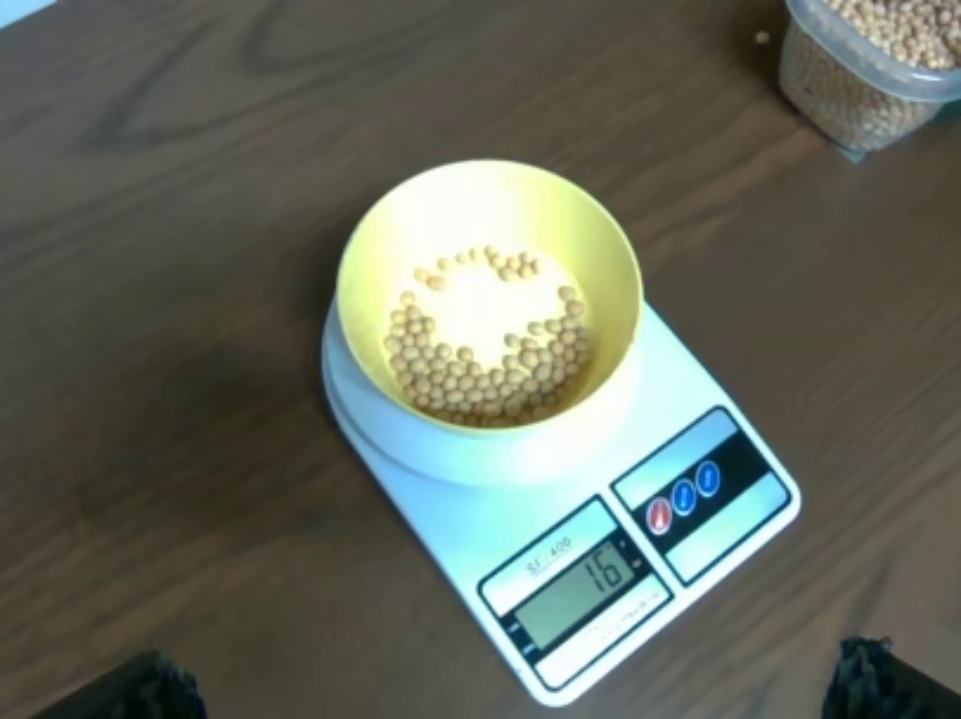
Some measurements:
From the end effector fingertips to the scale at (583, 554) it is 23.9 cm.
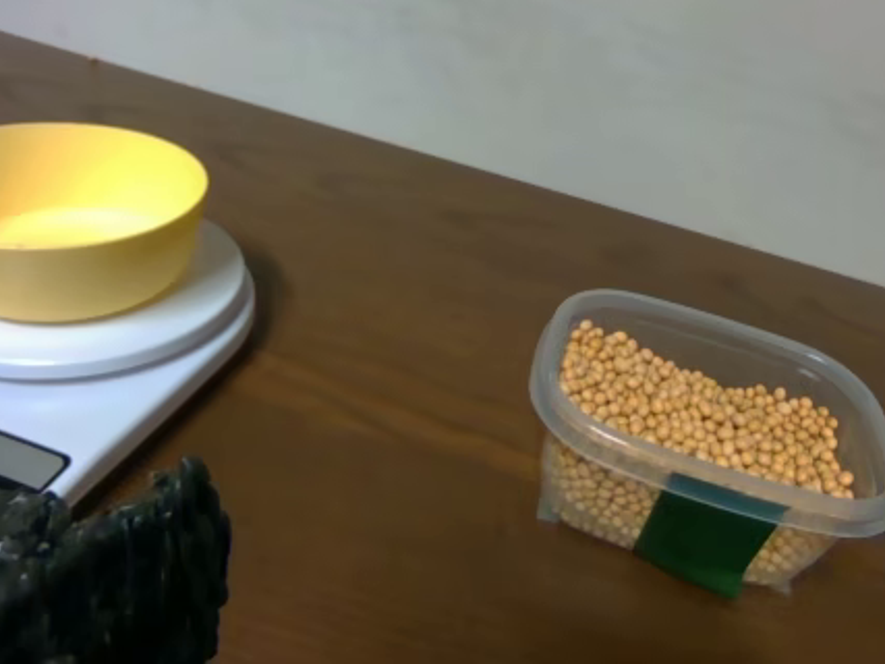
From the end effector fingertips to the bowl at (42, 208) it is 35.2 cm.
